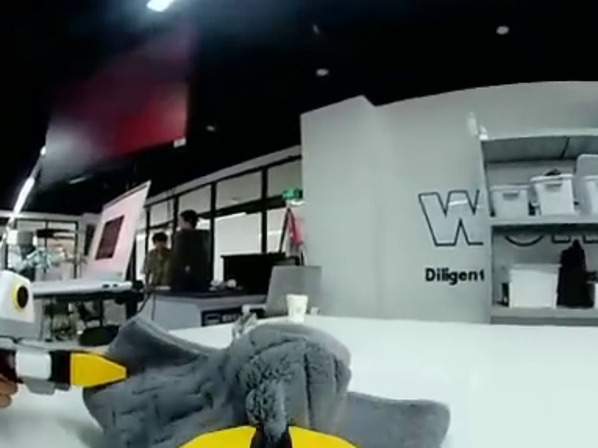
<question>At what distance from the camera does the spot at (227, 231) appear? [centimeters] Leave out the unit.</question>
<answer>479.5</answer>
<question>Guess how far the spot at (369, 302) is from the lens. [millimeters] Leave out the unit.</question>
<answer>2744</answer>
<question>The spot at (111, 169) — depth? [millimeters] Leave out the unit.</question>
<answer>738</answer>
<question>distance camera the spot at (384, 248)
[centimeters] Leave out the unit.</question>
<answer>283.1</answer>
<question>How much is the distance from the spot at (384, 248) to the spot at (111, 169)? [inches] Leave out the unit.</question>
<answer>96.5</answer>
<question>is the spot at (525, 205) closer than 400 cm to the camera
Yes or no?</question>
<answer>yes</answer>
